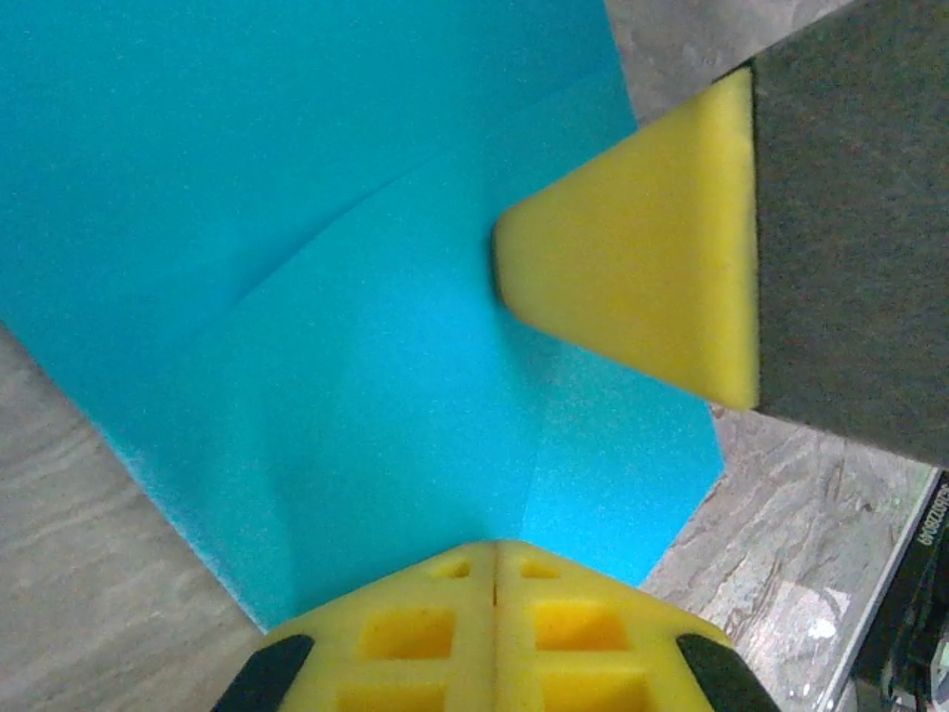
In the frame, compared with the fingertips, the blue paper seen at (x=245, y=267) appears higher.
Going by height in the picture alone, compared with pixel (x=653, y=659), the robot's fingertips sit higher.
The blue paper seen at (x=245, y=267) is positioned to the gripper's left.
